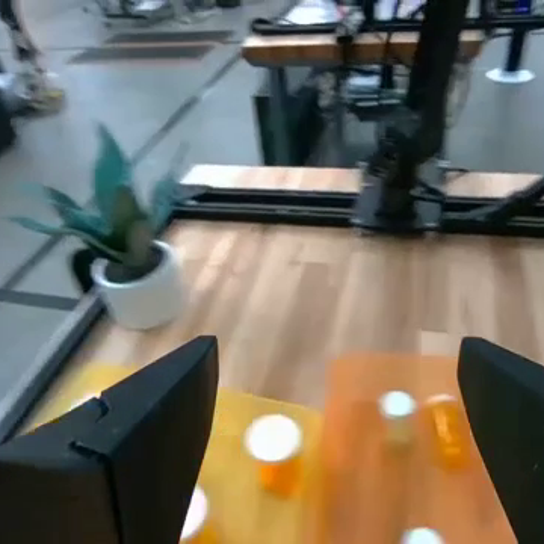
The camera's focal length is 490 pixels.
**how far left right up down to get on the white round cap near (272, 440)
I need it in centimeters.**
4 left, 22 down

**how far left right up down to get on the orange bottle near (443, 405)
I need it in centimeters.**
13 right, 24 down

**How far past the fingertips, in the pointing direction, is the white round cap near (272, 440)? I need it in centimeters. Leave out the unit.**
25

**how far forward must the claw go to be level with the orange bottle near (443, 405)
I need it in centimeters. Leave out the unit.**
32

